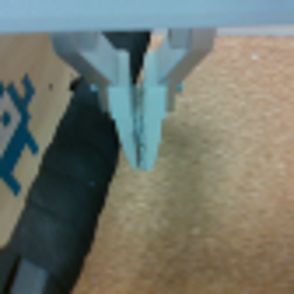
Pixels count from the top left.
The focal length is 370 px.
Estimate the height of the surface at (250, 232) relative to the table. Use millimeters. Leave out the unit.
0
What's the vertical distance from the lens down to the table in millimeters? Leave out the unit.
276
